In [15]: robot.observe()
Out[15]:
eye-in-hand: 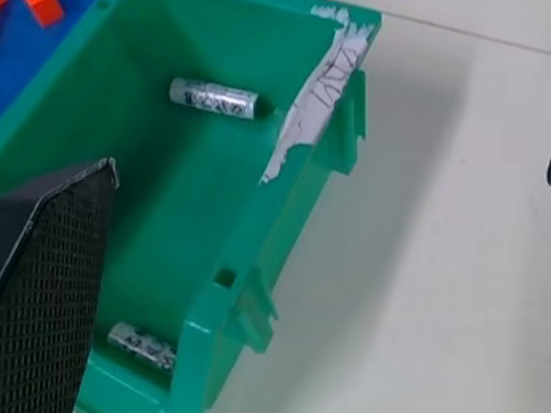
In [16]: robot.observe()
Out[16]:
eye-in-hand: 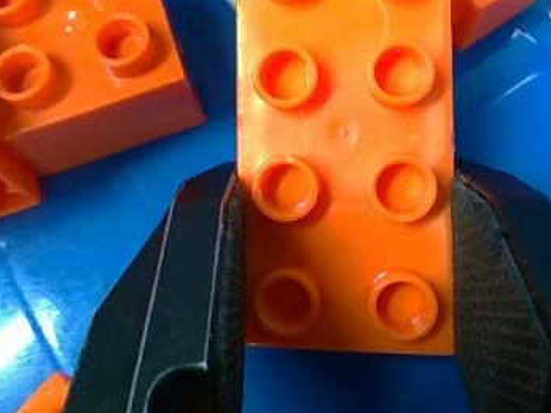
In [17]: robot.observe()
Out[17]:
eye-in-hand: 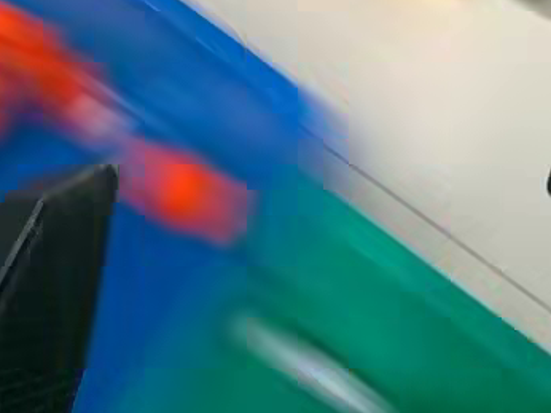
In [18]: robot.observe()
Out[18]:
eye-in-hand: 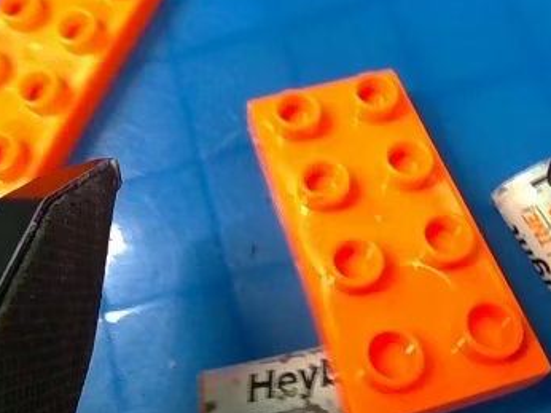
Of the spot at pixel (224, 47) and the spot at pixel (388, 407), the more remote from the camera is the spot at pixel (224, 47).
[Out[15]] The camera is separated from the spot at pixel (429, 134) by three hundred one millimetres.
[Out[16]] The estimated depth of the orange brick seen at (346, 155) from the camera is eighty-eight millimetres.
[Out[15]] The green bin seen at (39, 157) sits two hundred fifty-four millimetres from the camera.
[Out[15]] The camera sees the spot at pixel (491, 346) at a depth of two hundred fifty-four millimetres.
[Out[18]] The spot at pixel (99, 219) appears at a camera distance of ninety-two millimetres.
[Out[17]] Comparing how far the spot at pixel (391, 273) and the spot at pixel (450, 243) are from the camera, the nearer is the spot at pixel (391, 273).
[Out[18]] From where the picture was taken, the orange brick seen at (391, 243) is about one hundred twelve millimetres away.
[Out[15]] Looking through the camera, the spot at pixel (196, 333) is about one hundred ninety-four millimetres away.
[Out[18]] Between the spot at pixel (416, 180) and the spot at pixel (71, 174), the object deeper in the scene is the spot at pixel (416, 180).
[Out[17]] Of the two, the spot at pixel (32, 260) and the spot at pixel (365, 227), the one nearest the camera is the spot at pixel (32, 260).
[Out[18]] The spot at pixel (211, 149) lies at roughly one hundred thirty-three millimetres from the camera.
